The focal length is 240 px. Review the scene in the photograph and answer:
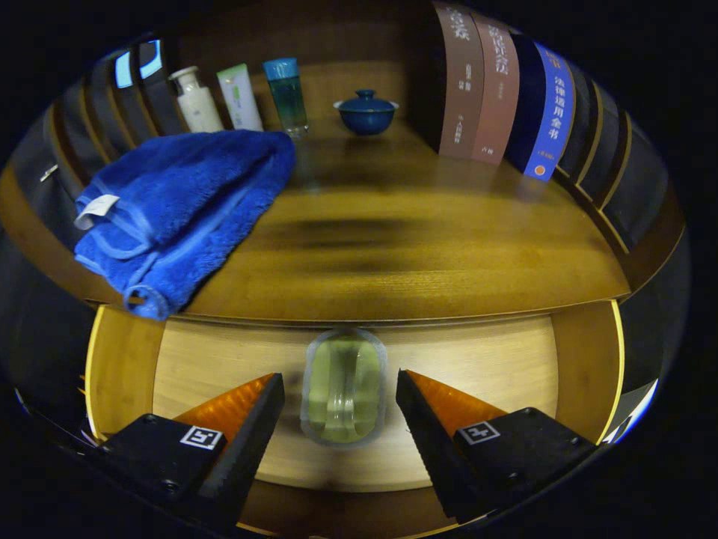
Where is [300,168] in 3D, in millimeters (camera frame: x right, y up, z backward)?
(-55, 113, -214)

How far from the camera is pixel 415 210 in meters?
0.173

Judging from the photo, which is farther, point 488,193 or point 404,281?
point 488,193

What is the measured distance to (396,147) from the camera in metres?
0.238

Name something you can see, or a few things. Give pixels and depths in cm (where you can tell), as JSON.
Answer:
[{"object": "open drawer", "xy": [496, 359]}, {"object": "clear greenish jar", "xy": [343, 389]}, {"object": "folded blue towel", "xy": [183, 206], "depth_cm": 11.1}, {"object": "lidded blue bowl", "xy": [366, 112], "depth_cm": 21.2}]

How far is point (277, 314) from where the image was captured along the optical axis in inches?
4.88

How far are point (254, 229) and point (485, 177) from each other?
0.219 meters

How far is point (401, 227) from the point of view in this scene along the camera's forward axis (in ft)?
0.531

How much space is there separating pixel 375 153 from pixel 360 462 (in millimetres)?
327

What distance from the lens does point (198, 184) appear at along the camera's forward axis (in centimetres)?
11.8

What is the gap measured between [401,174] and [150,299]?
219mm

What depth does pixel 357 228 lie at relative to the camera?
16.2 centimetres

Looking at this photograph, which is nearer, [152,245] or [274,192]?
[152,245]

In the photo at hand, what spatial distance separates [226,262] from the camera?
0.146 metres

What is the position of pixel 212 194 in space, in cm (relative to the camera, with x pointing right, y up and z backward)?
(-9.1, 5.6, -12.8)

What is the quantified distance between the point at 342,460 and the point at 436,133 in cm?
37.0

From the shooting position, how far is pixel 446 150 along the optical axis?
8.51 inches

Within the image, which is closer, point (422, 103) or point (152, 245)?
point (152, 245)
